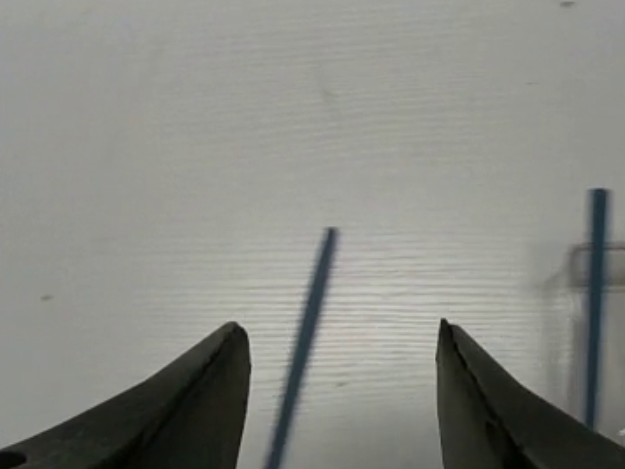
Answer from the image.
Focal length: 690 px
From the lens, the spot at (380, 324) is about 33 centimetres away.
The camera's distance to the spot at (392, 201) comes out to 34 centimetres.
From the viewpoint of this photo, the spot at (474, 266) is 33 centimetres away.
